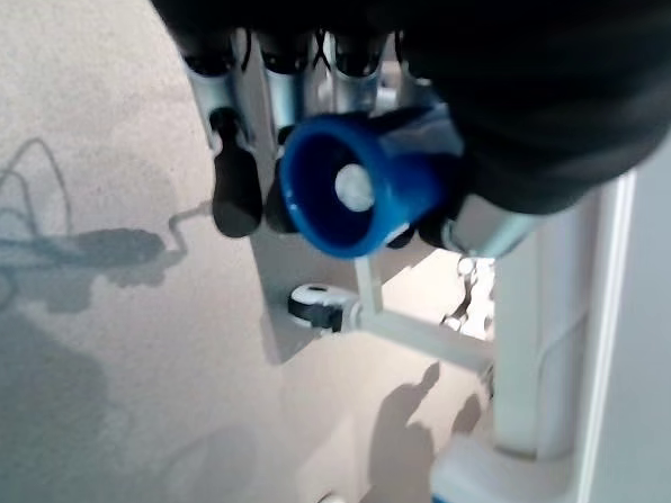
[request] What's the depth to the surface at 417,433?
[reply] 1049mm
[request] The surface at 311,339 is how far from the camera?
[reply] 717mm
[request] How far into the scene is the surface at 465,226, counting from the camera?
[reply] 90mm
[request] Does the surface at 564,154 lie beyond 100mm of the camera?
[reply] nope
[request] How far off is the surface at 417,433 from the surface at 340,375?
[reply] 444mm
[request] Distance of the surface at 243,316 relative to the surface at 564,154?
[reply] 594mm
[request] What is the Euclidean distance between the surface at 88,64 and the surface at 311,339?
[reply] 550mm
